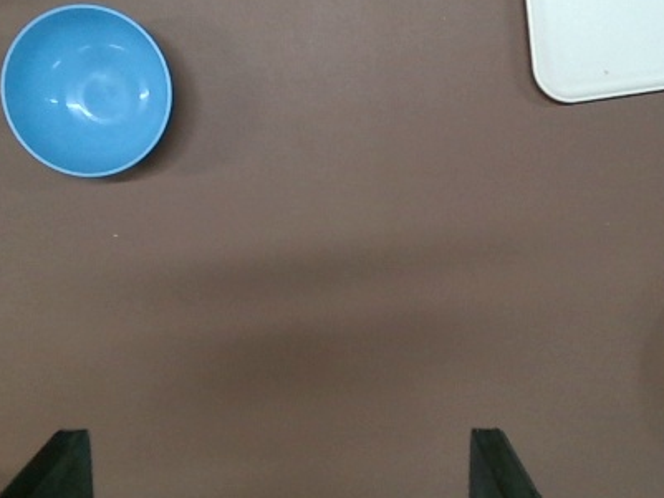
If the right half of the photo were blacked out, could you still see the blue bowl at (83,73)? yes
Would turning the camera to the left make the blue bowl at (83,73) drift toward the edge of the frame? no
